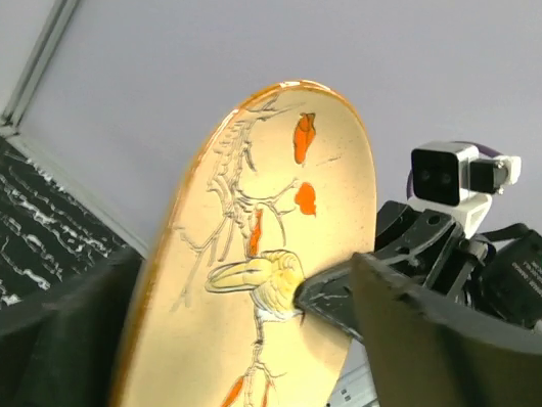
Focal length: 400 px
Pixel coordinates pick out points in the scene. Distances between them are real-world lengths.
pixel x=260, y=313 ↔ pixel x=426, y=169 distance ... 0.177 meters
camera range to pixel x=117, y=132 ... 0.824 meters
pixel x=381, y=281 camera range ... 0.121 meters
